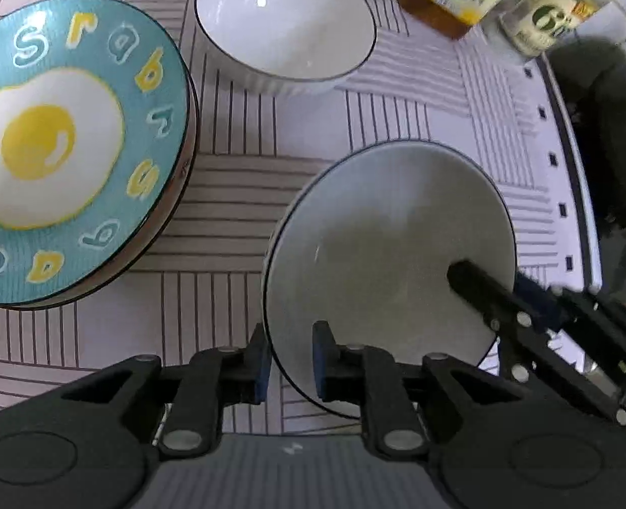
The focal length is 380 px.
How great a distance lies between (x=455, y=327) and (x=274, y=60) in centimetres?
22.0

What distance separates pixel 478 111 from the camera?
31.4 centimetres

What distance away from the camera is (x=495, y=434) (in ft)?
0.194

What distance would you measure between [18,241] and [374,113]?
0.859ft

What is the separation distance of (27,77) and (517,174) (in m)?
0.415

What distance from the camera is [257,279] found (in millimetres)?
231

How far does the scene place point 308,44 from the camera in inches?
10.13

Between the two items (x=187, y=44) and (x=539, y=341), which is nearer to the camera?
(x=539, y=341)

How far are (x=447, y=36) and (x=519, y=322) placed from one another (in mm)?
307

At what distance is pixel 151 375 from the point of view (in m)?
0.081

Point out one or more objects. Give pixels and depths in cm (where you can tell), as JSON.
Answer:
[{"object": "teal fried-egg plate", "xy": [40, 149], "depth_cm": 17.9}, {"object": "black lidded pot", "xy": [619, 144]}]

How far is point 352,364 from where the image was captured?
102 mm

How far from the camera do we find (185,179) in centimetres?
19.1

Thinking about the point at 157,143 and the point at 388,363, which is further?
the point at 157,143

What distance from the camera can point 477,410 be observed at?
68 millimetres

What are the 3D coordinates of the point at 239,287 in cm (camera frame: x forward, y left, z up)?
(22.7, 4.5, -2.0)

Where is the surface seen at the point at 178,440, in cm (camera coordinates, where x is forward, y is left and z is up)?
(5.9, 2.4, -3.4)

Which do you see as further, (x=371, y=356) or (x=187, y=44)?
(x=187, y=44)
